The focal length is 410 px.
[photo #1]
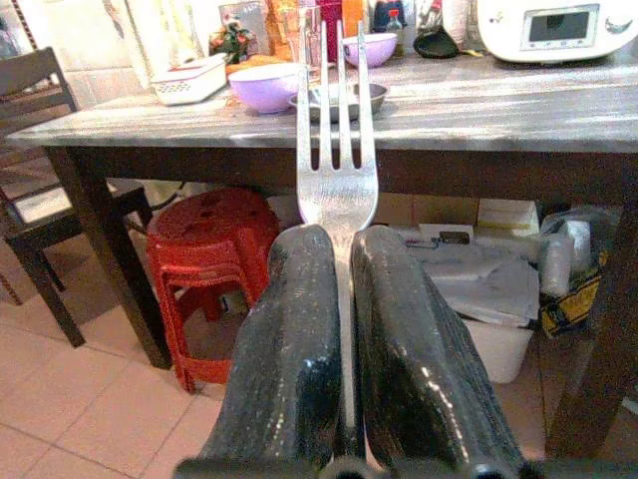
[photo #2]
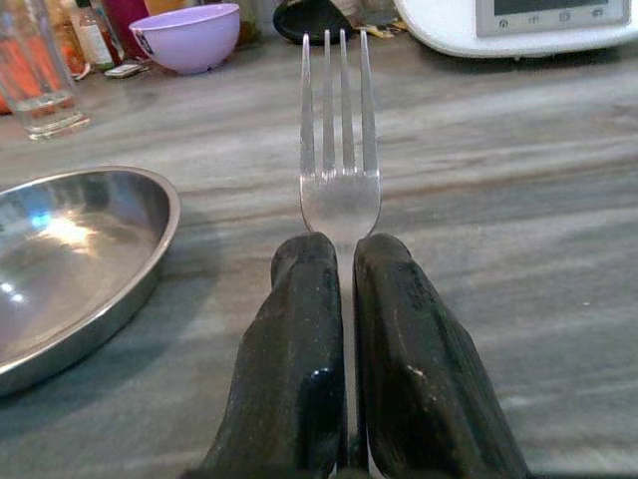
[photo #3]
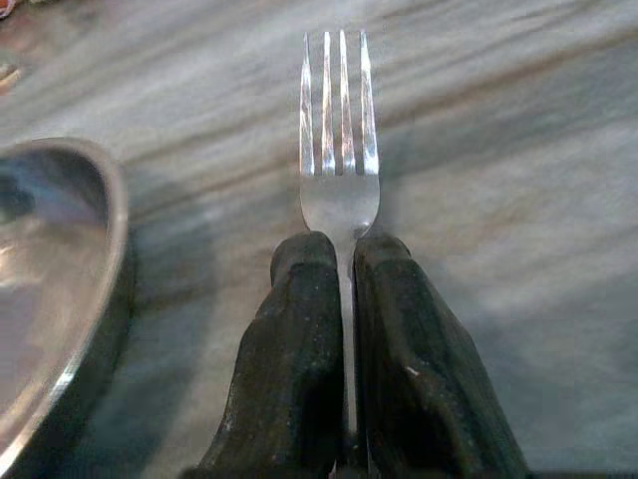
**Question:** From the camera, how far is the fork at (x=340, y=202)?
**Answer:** around 12.3 centimetres

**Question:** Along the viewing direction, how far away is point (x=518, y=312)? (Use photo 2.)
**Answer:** around 15.4 centimetres

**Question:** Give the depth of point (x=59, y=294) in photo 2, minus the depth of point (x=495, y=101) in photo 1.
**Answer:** -36.8 centimetres

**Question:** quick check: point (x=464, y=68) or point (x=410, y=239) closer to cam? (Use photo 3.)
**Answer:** point (x=410, y=239)

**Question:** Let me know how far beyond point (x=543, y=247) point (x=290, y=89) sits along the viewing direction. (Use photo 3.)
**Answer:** around 7.3 centimetres

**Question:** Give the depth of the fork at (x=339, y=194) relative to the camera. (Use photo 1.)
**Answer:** around 11.8 centimetres

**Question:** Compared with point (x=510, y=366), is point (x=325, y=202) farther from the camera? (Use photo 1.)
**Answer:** no

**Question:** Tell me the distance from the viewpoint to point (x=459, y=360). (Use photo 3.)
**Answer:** around 6.1 centimetres

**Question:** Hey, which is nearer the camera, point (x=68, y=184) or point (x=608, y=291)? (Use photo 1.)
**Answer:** point (x=608, y=291)

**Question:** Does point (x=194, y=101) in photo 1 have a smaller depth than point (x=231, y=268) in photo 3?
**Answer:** no

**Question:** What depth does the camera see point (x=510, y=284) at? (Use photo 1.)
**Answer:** around 92.8 centimetres

